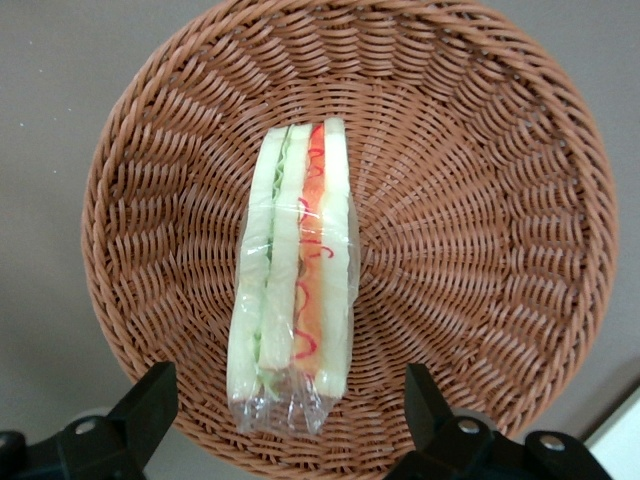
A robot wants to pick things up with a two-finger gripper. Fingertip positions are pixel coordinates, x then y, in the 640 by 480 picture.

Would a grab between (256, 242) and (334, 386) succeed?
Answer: No

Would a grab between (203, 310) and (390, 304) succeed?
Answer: Yes

